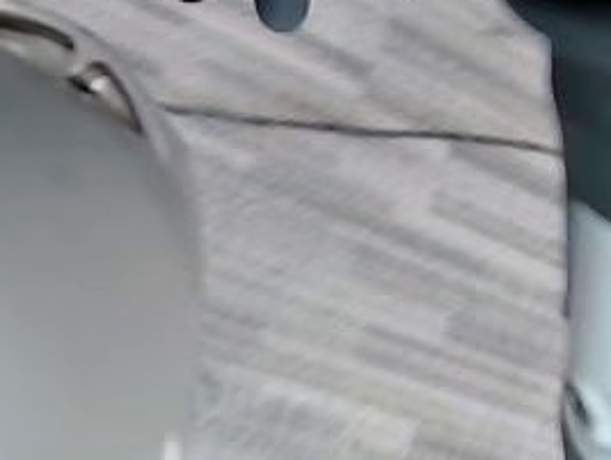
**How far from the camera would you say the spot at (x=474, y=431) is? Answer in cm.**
72.2

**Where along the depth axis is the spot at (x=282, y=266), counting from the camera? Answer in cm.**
63.4

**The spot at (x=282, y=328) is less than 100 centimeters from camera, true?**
yes

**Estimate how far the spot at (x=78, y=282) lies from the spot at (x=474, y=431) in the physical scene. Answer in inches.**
25.8

